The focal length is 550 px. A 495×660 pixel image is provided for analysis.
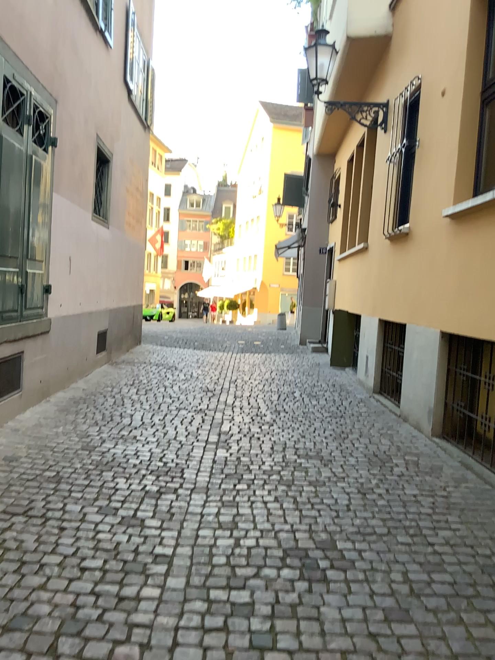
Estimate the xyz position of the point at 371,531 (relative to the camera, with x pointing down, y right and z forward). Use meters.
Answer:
(1.13, 0.68, 2.97)

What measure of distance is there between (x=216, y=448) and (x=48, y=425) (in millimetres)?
1435

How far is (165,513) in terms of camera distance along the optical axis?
3.14m

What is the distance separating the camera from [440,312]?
489 centimetres

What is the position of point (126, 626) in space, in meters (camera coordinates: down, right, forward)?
(1.15, -0.46, 2.07)

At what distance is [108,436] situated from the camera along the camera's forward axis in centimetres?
447

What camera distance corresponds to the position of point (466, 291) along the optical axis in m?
4.59

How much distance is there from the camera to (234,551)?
2.69 meters

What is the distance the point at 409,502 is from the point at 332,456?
934mm

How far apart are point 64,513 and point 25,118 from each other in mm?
3423

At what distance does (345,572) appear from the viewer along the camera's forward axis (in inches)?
99.3

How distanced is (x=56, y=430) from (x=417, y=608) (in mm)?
3158

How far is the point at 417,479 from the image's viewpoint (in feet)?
12.5

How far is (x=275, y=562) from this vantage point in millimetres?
2600

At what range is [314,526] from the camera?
3.02 metres

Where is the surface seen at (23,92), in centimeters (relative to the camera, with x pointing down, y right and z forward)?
(-193, -188, 459)

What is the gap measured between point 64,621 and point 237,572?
779 mm
